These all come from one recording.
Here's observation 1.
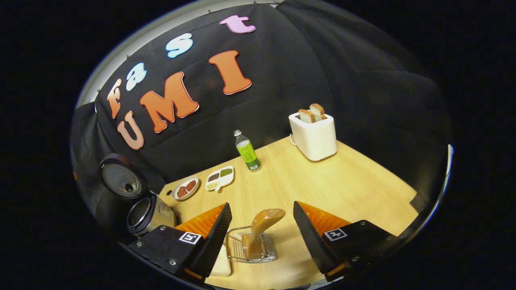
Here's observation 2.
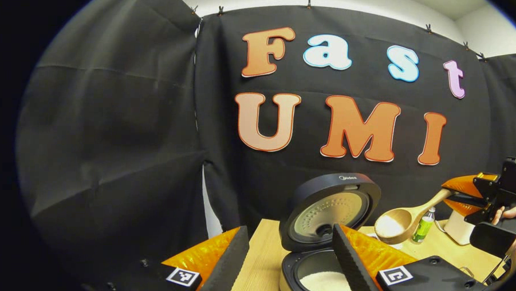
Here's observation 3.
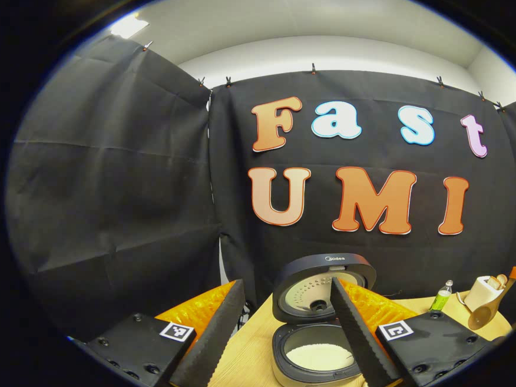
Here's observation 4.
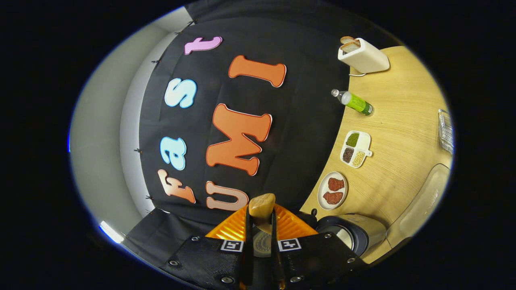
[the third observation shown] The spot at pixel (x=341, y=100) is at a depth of 76.9 cm.
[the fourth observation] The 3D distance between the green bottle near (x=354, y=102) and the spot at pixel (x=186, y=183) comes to 105.5 cm.
